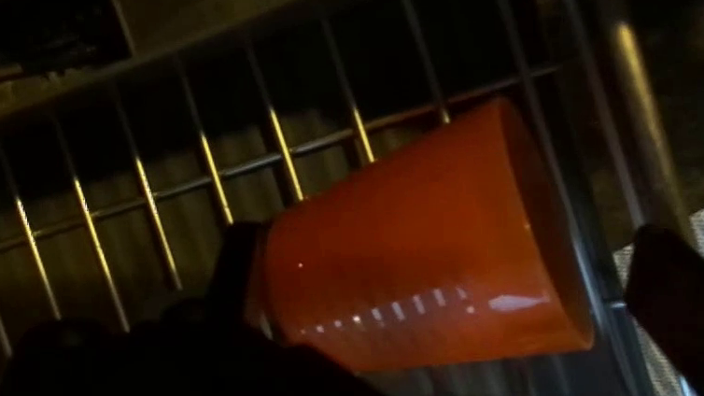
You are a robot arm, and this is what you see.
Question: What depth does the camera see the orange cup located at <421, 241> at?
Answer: Roughly 18.6 centimetres

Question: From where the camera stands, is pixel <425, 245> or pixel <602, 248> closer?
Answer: Pixel <425, 245>

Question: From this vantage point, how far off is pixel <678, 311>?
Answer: Roughly 14.4 centimetres

